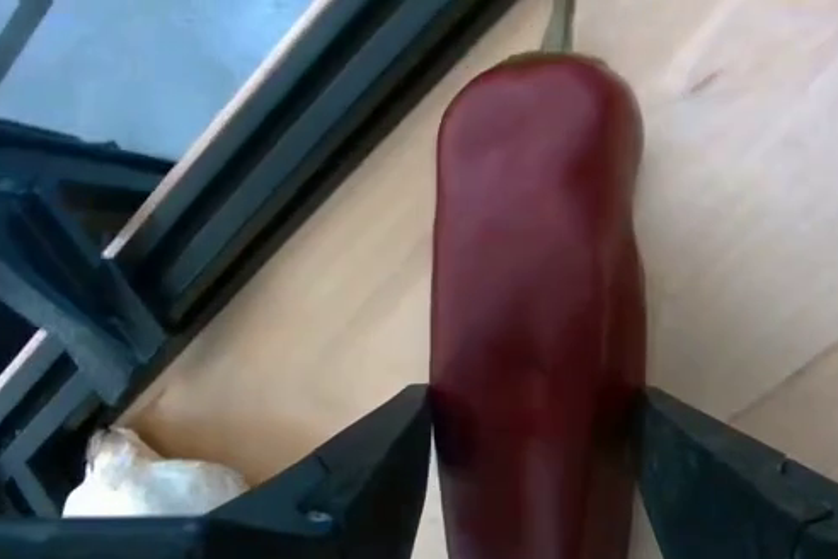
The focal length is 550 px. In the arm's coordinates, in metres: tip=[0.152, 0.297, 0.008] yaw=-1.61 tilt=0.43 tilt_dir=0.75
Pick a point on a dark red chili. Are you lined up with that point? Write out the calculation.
Dark red chili: pixel (537, 324)
Where the gripper would land: (537, 408)
Gap right in the picture ≈ 0.002 m
Gap up in the picture ≈ 0.017 m
Picture right, in the arm's axes = (cos(yaw), sin(yaw)) = (cos(-1.61), sin(-1.61)) = (-0.039, -0.999)
Picture up, in the arm's axes = (-sin(yaw), cos(yaw)) = (0.999, -0.039)
Move = gap right * picture right + gap up * picture up = 0.002 * (-0.039, -0.999) + 0.017 * (0.999, -0.039) = (0.017, -0.003) m
Goal = tip + move = (0.152, 0.297) + (0.017, -0.003) = (0.169, 0.294) m
Length of the move = sqrt(0.017^2 + (-0.003)^2) = 0.017 m
Lined up (within 0.02 m)? 0.017 < 0.02, so yes
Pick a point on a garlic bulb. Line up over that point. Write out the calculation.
Garlic bulb: pixel (152, 478)
Where the gripper would land: (537, 408)
Gap right in the picture ≈ -0.087 m
Gap up in the picture ≈ -0.019 m
Picture right, in the arm's axes = (cos(yaw), sin(yaw)) = (cos(-1.61), sin(-1.61)) = (-0.039, -0.999)
Picture up, in the arm's axes = (-sin(yaw), cos(yaw)) = (0.999, -0.039)
Move = gap right * picture right + gap up * picture up = -0.087 * (-0.039, -0.999) + (-0.019) * (0.999, -0.039) = (-0.016, 0.088) m
Goal = tip + move = (0.152, 0.297) + (-0.016, 0.088) = (0.136, 0.385) m
Length of the move = sqrt((-0.016)^2 + 0.088^2) = 0.089 m
Already lined up (within 0.02 m)? 0.089 >= 0.02, so no
